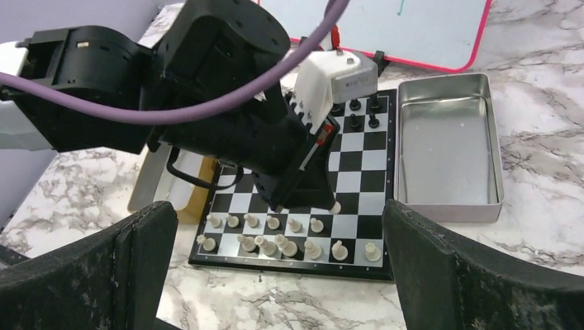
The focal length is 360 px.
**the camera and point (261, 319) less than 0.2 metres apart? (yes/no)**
no

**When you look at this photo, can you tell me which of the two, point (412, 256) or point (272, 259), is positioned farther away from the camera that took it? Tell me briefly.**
Point (272, 259) sits farther back.

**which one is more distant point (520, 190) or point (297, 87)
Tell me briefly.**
Point (520, 190), I'd say.

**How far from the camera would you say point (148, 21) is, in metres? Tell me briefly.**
Approximately 1.009 metres.

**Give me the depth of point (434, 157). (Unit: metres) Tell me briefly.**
Somewhere near 0.472 metres.

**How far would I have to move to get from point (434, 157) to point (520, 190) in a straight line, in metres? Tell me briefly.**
About 0.105 metres, straight-line.

